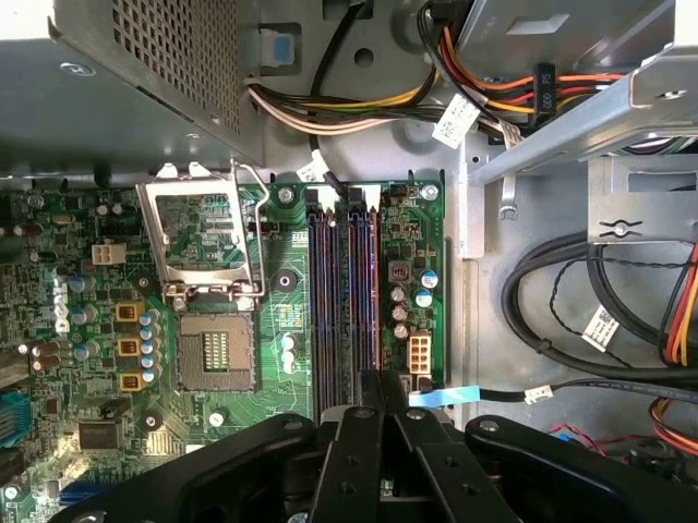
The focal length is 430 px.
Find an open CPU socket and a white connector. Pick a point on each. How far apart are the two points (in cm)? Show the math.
Open CPU socket: pixel (213, 349), depth ≈ 22.4 cm
White connector: pixel (414, 353), depth ≈ 21.0 cm
Difference in the image plane ≈ 10.3 cm
Depth difference = 22.4 − 21.0 = 1.4 cm
Distance = √(difference in the image plane² + depth difference²) = √(10.3² + 1.4²) = 10.4 cm
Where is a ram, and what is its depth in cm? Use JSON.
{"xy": [376, 295], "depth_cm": 20.8}
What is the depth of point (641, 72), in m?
0.077
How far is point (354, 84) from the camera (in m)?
0.221
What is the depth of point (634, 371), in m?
0.203
